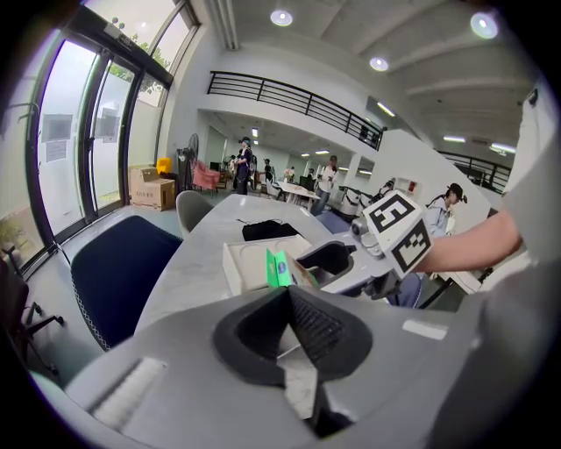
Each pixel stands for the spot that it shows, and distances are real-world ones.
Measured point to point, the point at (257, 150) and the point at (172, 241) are 522.4 cm apart.
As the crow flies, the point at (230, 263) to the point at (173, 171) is 349.3 cm.
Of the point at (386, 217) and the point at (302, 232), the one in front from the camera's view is the point at (386, 217).
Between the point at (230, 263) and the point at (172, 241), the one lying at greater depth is the point at (172, 241).
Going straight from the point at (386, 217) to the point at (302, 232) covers 52.1 cm.
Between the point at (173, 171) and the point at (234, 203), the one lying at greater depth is the point at (173, 171).
